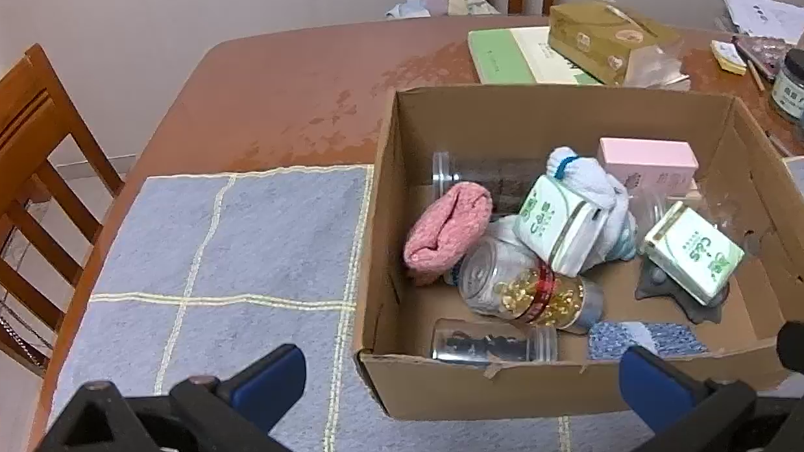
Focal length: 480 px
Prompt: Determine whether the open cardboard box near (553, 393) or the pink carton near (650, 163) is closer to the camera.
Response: The open cardboard box.

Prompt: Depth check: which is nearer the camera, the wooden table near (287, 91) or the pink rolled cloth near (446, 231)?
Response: The pink rolled cloth.

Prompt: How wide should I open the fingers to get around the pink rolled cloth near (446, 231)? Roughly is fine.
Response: Approx. 0.04 metres.

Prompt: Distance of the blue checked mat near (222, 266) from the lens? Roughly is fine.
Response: Approx. 0.38 metres.

